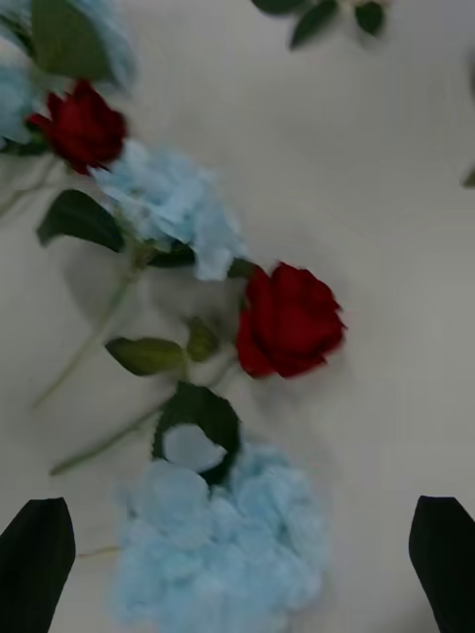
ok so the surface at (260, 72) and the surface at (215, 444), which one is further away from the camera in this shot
Between the surface at (260, 72) and the surface at (215, 444), the more distant from the lens is the surface at (260, 72).
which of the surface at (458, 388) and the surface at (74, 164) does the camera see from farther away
In this photo, of the surface at (458, 388) and the surface at (74, 164), the more distant one is the surface at (74, 164).
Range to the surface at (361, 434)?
The surface at (361, 434) sits 11.8 in from the camera.
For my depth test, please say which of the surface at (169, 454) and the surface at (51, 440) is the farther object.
Measured from the camera, the farther of the surface at (169, 454) and the surface at (51, 440) is the surface at (51, 440).
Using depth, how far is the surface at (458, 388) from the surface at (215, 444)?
The distance separating the surface at (458, 388) and the surface at (215, 444) is roughly 7.3 in.
